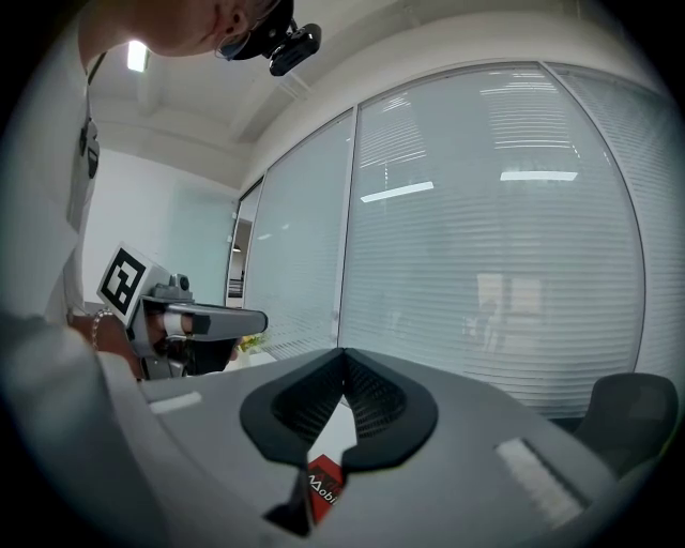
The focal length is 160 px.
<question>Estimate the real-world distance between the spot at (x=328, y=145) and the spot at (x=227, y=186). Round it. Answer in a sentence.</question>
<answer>The spot at (x=328, y=145) and the spot at (x=227, y=186) sit about 205 cm from each other.</answer>
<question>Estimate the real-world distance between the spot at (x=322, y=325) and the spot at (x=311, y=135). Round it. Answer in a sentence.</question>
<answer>The spot at (x=322, y=325) and the spot at (x=311, y=135) sit about 139 cm from each other.</answer>
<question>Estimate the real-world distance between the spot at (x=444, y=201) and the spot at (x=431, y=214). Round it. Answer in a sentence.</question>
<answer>The spot at (x=444, y=201) and the spot at (x=431, y=214) sit about 6 cm from each other.</answer>
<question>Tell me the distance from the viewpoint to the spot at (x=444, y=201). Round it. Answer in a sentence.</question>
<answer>The depth of the spot at (x=444, y=201) is 46 cm.</answer>
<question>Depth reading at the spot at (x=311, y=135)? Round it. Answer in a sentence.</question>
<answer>The spot at (x=311, y=135) has a depth from the camera of 107 cm.</answer>
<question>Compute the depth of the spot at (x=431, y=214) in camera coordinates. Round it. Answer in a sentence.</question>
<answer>The distance from the camera to the spot at (x=431, y=214) is 48 cm.</answer>
